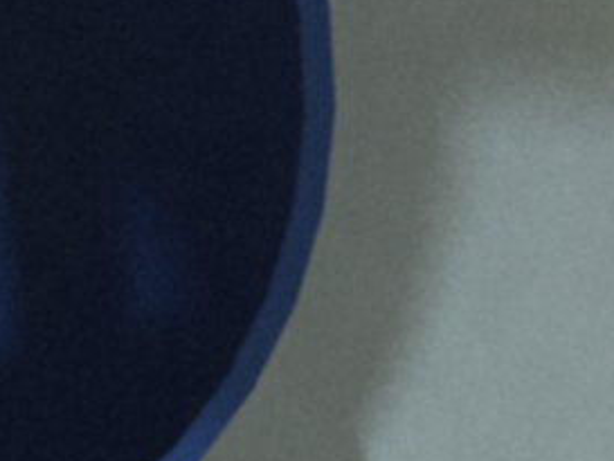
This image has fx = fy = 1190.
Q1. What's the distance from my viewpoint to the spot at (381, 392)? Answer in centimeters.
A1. 15.1 cm or so.

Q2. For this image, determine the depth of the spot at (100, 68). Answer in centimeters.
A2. It's roughly 14.4 cm from the lens.

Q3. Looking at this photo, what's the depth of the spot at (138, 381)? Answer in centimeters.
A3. Maybe 13.3 cm.

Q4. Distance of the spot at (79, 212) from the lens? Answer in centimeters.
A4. Roughly 14.5 cm.

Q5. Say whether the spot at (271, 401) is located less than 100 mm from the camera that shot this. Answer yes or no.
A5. No.

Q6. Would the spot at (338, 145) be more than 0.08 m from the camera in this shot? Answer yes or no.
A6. Yes.

